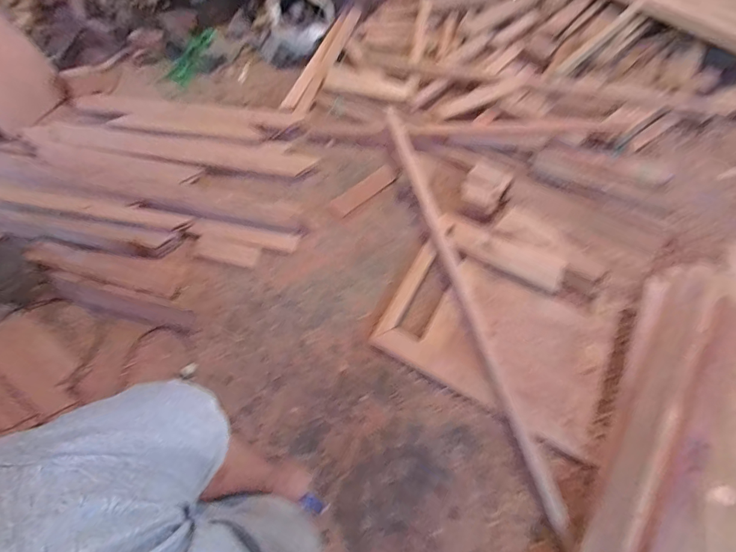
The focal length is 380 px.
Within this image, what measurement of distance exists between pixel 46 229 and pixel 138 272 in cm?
42.2

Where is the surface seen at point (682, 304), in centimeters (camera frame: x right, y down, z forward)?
(132.9, 12.1, 162.5)

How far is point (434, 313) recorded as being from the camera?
5.356ft

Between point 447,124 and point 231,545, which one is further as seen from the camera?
point 447,124

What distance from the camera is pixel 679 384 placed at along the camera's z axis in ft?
4.82

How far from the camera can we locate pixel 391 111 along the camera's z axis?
2.04 m

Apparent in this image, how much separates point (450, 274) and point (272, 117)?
1.28 m

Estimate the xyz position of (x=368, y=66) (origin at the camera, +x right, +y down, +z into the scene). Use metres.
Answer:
(0.006, -1.281, 2.348)

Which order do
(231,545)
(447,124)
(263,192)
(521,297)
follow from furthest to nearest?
1. (447,124)
2. (263,192)
3. (521,297)
4. (231,545)

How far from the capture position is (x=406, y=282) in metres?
1.68

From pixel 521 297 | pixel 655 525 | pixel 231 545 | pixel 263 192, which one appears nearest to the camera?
pixel 231 545

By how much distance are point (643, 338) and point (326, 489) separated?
4.578ft

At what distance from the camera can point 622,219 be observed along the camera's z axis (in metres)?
1.90

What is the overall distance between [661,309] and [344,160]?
1.59m

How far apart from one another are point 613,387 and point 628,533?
49.1cm

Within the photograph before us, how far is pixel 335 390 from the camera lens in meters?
1.49

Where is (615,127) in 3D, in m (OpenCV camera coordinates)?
(1.317, -0.792, 2.045)

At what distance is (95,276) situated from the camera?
5.120ft

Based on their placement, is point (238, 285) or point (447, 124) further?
point (447, 124)

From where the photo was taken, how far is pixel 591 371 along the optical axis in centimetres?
154.7

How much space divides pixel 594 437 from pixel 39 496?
5.503 feet

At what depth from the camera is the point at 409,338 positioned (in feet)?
5.17
